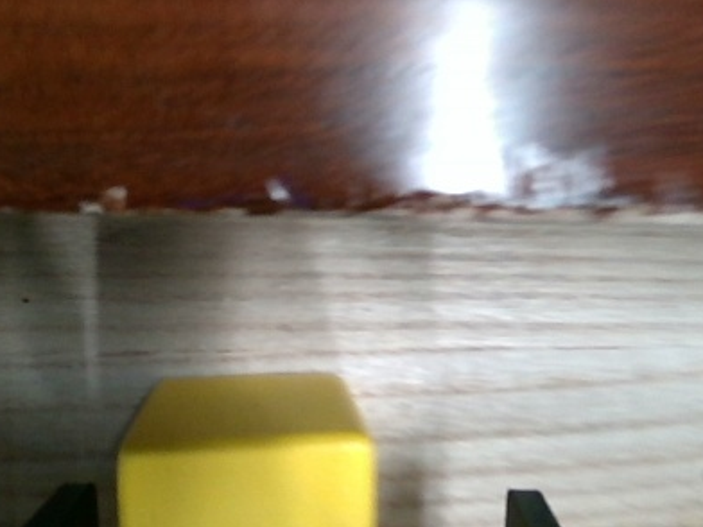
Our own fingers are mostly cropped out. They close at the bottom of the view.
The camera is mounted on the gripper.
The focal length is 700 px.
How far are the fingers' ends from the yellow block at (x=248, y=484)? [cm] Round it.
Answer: 4 centimeters.
